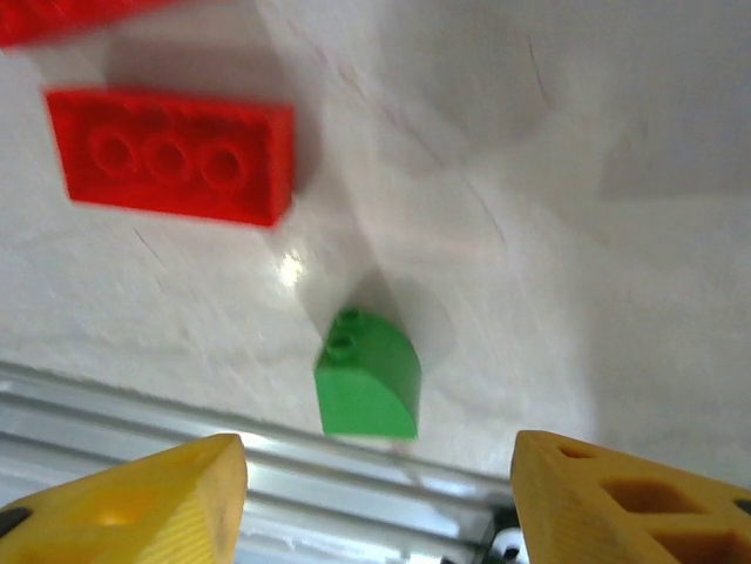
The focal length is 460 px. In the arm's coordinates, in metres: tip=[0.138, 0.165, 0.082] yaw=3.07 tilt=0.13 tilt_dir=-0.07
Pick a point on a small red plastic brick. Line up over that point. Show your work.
Small red plastic brick: pixel (166, 153)
Where the gripper would land: (404, 289)
Gap right in the image ≈ -0.066 m
Gap up in the image ≈ 0.049 m
Image right, in the arm's axes = (cos(yaw), sin(yaw)) = (cos(3.07), sin(3.07)) = (-0.997, 0.072)
Image up, in the arm's axes = (-sin(yaw), cos(yaw)) = (-0.072, -0.997)
Move = gap right · image right + gap up · image up = -0.066 · (-0.997, 0.072) + 0.049 · (-0.072, -0.997) = (0.062, -0.054) m
New position = tip + move = (0.138, 0.165) + (0.062, -0.054) = (0.200, 0.111) m
Length of the move = √(0.062² + (-0.054)²) = 0.082 m
Lined up already (within 0.02 m)? 0.082 ≥ 0.02, so no
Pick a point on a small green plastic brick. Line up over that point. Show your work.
Small green plastic brick: pixel (369, 375)
Where the gripper would land: (404, 289)
Gap right in the image ≈ -0.008 m
Gap up in the image ≈ -0.015 m
Image right, in the arm's axes = (cos(yaw), sin(yaw)) = (cos(3.07), sin(3.07)) = (-0.997, 0.072)
Image up, in the arm's axes = (-sin(yaw), cos(yaw)) = (-0.072, -0.997)
Move = gap right · image right + gap up · image up = -0.008 · (-0.997, 0.072) + (-0.015) · (-0.072, -0.997) = (0.009, 0.014) m
New position = tip + move = (0.138, 0.165) + (0.009, 0.014) = (0.147, 0.179) m
Length of the move = √(0.009² + 0.014²) = 0.017 m
Lined up already (within 0.02 m)? 0.017 < 0.02, so yes
